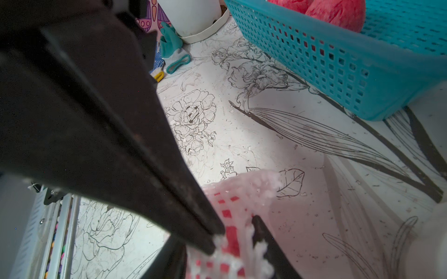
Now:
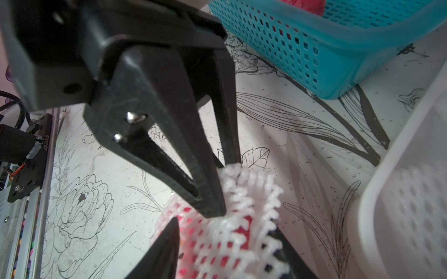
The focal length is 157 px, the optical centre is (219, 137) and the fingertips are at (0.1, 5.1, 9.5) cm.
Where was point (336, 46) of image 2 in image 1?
[392, 70]
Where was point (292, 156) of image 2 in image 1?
[330, 181]
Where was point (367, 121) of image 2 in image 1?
[421, 147]
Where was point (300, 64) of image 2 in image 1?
[342, 84]
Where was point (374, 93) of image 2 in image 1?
[426, 116]
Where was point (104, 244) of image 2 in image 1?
[131, 257]
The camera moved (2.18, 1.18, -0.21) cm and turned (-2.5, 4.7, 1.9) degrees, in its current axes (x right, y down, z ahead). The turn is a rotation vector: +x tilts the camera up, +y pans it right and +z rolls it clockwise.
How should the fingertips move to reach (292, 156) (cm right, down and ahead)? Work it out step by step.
Same point in image 1: (330, 181)
Lens distortion: small
With the camera's turn undone = (330, 181) rotated by (2.5, -4.7, -1.9) degrees = (312, 168)
Shift in x = 312 - 292 = 20 px
Pixels from centre = 312 - 219 = 93 px
Depth = (focal length * move right - pixels from centre * move ahead) / shift = (157 * 2.18 - 93 * (-0.21)) / 20 = (342.26 - (-19.53)) / 20 = 361.79 / 20 = 18.1 cm
Right of the camera = (x - centre x) * depth / focal length = (292 - 219) * 18.1 / 157 = 8.4 cm
Down from the camera = (y - centre y) * depth / focal length = (156 - 137) * 18.1 / 157 = 2.2 cm
Offset = (right, down, depth) - fingertips = (8.4, 2.2, 18.1) - (0.1, 5.1, 9.5) = (8.3, -2.9, 8.6) cm
Would closing now pinch that exact spot? no
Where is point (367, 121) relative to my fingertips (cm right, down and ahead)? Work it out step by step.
Same point in image 1: (421, 147)
Lens distortion: small
With the camera's turn undone = (421, 147) rotated by (2.5, -4.7, -1.9) degrees = (390, 134)
Shift in x = 390 - 367 = 23 px
Pixels from centre = 390 - 219 = 171 px
Depth = (focal length * move right - pixels from centre * move ahead) / shift = (157 * 2.18 - 171 * (-0.21)) / 23 = (342.26 - (-35.91)) / 23 = 378.17 / 23 = 16.4 cm
Right of the camera ≈ 15.4 cm
Down from the camera ≈ -1.5 cm
Offset = (right, down, depth) - fingertips = (15.4, -1.5, 16.4) - (0.1, 5.1, 9.5) = (15.3, -6.6, 6.9) cm
Would closing now pinch that exact spot? no
